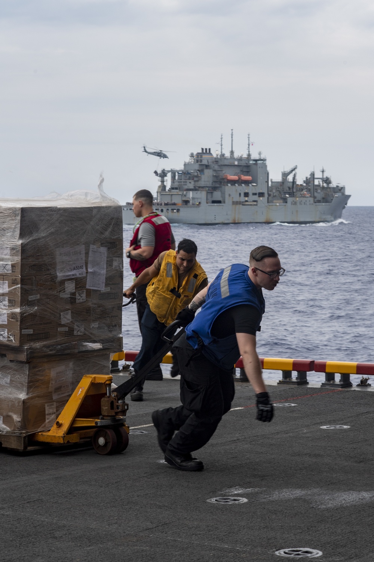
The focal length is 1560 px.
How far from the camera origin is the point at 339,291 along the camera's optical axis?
73125 mm

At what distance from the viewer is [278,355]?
40.6 m

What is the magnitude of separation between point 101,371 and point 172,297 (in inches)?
102

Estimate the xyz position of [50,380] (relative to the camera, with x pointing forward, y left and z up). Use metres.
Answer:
(11.73, 1.02, -0.74)

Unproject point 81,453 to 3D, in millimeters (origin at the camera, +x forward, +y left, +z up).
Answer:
(11781, 793, -1300)

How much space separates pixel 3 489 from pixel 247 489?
151 cm

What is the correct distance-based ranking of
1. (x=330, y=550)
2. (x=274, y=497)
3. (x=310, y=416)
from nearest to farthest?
1. (x=330, y=550)
2. (x=274, y=497)
3. (x=310, y=416)

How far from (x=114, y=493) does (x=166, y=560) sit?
7.49ft

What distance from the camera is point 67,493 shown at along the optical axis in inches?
373

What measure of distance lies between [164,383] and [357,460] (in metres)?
7.35

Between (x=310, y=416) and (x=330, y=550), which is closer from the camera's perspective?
(x=330, y=550)

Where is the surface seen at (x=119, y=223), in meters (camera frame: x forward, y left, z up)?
(12.41, 0.54, 0.45)

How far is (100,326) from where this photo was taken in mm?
12344

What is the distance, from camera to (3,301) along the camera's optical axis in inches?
446

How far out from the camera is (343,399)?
16125mm

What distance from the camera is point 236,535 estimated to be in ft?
25.9

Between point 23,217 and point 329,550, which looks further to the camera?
point 23,217

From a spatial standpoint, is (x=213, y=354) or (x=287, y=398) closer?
(x=213, y=354)

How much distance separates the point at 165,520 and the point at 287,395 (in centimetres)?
848

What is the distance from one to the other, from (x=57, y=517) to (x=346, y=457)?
3424 millimetres

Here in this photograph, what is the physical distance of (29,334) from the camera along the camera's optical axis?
37.0 ft

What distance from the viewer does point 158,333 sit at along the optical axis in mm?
16250

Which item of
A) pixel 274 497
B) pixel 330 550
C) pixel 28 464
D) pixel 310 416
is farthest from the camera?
pixel 310 416
